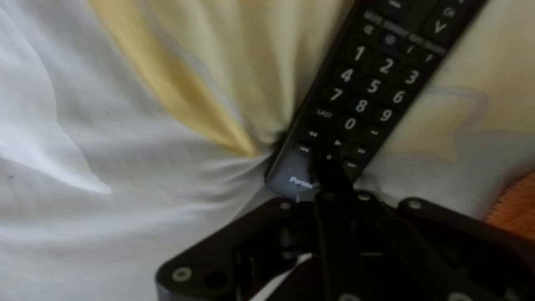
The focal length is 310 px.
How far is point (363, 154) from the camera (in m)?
0.147
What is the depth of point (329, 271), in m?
0.077
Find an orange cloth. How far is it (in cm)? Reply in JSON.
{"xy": [511, 216], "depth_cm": 13.9}
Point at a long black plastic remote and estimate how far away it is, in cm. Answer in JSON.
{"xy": [400, 34], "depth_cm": 12.8}
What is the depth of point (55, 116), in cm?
14.8
